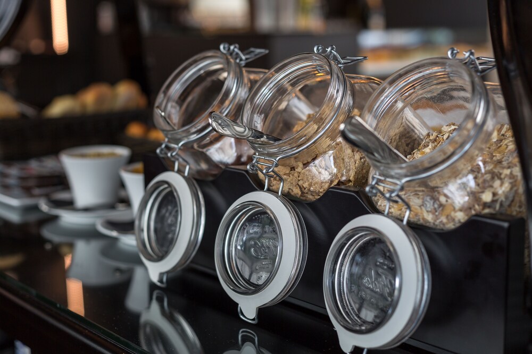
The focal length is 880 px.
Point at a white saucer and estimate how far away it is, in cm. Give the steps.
Location: (79, 215)
Edge pixels: (39, 204), (130, 214)
Apparent size = √((130 - 39)² + (214 - 204)²) = 92 px
Physical size ≈ 12.7 cm
Distance = focal length · physical size / apparent size = 880 · 12.7 / 92 = 121.5 cm
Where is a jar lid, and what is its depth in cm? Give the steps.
Location: (375, 283)
Edge pixels: (371, 347), (380, 215)
Apparent size = √((380 - 371)² + (347 - 215)²) = 132 px
Physical size ≈ 10.7 cm
Distance = focal length · physical size / apparent size = 880 · 10.7 / 132 = 71.3 cm
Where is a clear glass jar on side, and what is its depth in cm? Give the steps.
Location: (446, 144)
Edge pixels: (408, 66), (480, 214)
Apparent size = √((480 - 408)² + (214 - 66)²) = 165 px
Physical size ≈ 13.3 cm
Distance = focal length · physical size / apparent size = 880 · 13.3 / 165 = 70.9 cm
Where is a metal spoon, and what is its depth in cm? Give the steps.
Location: (238, 130)
Edge pixels: (208, 119), (278, 141)
Apparent size = √((278 - 208)² + (141 - 119)²) = 73 px
Physical size ≈ 6.2 cm
Distance = focal length · physical size / apparent size = 880 · 6.2 / 73 = 74.7 cm
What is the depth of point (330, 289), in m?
0.735
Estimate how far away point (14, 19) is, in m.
1.238
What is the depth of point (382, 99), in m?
0.755
